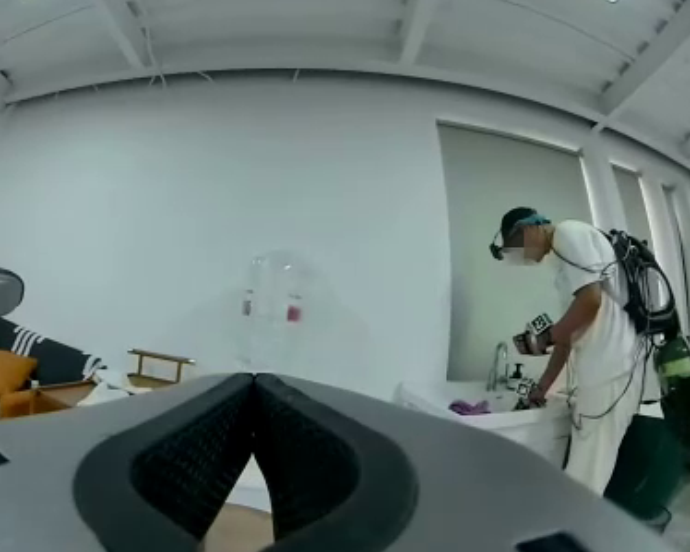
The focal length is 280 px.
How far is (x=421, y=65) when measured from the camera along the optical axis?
1610 millimetres

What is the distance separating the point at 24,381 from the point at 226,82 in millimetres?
2464

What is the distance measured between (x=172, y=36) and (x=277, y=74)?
869mm

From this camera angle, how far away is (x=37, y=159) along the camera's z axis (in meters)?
1.286

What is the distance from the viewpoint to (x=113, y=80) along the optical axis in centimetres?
138.0

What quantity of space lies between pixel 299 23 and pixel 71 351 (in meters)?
2.645

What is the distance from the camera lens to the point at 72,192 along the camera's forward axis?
1326mm

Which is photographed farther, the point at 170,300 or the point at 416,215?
the point at 416,215

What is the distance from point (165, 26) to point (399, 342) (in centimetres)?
257.6

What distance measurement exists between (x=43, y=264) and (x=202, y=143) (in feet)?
4.946

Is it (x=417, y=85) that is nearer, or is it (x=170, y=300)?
(x=170, y=300)

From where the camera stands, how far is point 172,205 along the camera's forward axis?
1.445m

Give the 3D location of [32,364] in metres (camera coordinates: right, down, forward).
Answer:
(-1.815, 0.655, 0.986)

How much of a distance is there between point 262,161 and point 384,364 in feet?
4.452

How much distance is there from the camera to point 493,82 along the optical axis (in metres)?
1.706

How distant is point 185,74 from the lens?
5.229 ft

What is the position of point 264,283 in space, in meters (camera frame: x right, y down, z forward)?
(-0.320, 0.034, 1.100)

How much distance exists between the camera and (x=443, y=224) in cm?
166.5

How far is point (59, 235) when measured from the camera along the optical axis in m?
1.270

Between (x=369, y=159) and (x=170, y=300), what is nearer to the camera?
(x=170, y=300)

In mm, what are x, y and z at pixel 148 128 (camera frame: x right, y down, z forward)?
(-1379, -1081, 1490)
